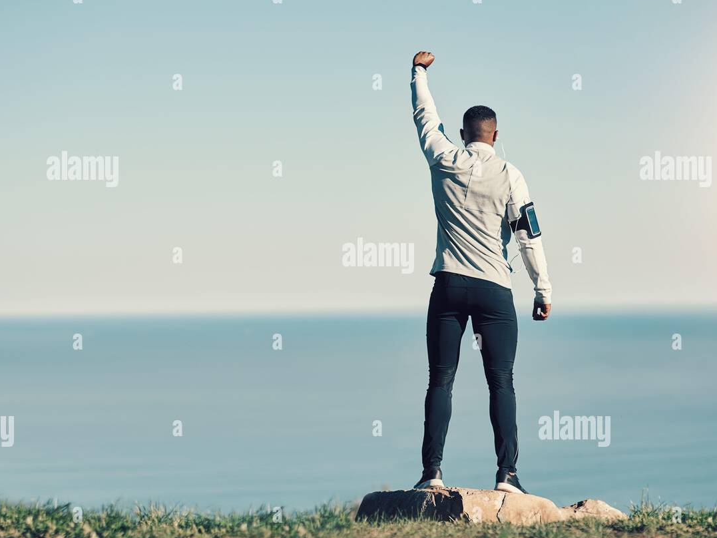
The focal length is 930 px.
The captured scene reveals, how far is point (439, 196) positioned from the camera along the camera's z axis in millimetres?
6992

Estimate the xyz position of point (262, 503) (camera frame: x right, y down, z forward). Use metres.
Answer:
(-0.73, 1.79, 7.14)

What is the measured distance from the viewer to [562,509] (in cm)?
754

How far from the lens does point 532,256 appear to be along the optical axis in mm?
6930

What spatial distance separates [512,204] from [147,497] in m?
3.69

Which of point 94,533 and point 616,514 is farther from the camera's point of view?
point 616,514

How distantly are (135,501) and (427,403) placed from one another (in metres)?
2.33

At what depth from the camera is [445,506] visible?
6.68m

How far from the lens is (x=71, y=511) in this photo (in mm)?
6693

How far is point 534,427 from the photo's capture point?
6443cm

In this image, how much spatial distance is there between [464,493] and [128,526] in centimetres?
237

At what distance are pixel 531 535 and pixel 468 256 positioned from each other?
6.63 feet

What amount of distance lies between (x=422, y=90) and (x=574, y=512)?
3.55 meters

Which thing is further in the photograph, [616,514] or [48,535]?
[616,514]

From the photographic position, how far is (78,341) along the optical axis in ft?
43.0

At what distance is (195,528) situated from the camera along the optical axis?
6.34 m

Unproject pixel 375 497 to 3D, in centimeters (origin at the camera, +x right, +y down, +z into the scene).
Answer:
(13, 176, 716)

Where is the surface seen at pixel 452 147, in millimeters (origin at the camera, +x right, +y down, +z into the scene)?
(703, -909, 6986)

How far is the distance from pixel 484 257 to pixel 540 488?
127 feet

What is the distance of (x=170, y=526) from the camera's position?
6.39 meters
